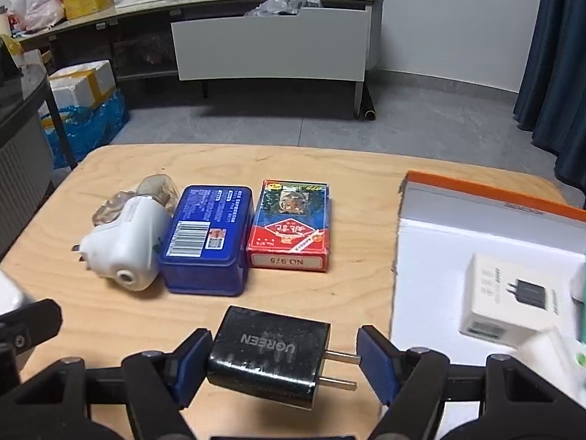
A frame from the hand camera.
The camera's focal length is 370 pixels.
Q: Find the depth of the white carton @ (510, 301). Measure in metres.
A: 0.210 m
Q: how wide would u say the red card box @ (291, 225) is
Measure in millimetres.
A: 57 mm
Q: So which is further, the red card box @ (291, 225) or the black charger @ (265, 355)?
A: the red card box
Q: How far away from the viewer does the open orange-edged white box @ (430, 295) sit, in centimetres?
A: 24.9 cm
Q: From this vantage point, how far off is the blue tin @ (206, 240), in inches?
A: 9.9 in
